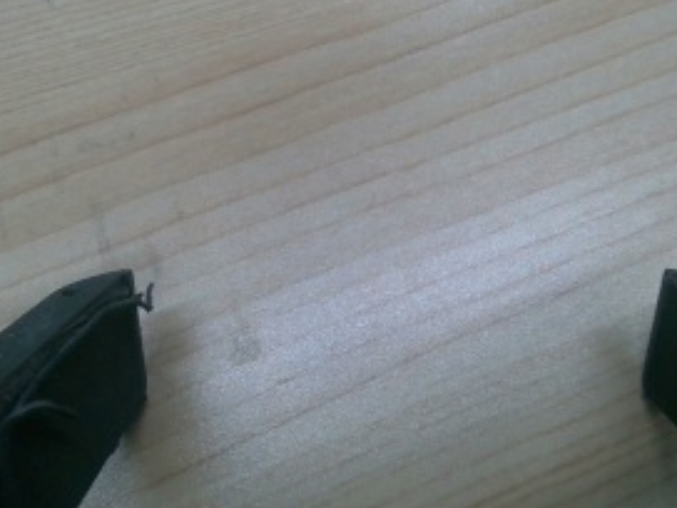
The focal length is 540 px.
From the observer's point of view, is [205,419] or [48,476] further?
[205,419]

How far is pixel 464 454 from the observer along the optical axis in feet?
0.321

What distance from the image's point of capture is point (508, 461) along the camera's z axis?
0.320ft

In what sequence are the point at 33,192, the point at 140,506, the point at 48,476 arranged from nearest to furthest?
the point at 48,476 → the point at 140,506 → the point at 33,192

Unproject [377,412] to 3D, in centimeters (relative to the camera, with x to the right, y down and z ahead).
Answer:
(0.7, 2.9, 10.0)

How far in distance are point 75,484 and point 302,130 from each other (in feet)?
0.267

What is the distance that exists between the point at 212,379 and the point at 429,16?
0.098 m

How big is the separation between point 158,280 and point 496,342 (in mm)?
68

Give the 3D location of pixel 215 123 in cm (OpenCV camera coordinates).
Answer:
(-2.8, -2.9, 12.1)

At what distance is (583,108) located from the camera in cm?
12.4

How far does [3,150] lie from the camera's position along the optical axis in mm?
118

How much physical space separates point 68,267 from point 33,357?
51 mm

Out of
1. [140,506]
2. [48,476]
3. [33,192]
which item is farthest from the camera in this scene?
[33,192]

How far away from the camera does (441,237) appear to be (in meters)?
0.112

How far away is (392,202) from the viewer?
0.377 ft

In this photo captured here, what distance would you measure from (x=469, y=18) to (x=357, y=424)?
99mm

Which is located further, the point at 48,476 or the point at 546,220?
the point at 546,220

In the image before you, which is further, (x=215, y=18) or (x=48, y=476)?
(x=215, y=18)

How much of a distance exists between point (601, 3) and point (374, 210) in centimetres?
8.0

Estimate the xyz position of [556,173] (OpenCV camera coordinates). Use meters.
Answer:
(0.047, -0.018, 0.118)

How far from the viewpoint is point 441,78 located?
0.126m

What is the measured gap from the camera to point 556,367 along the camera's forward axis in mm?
104

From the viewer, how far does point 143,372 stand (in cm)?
9.4
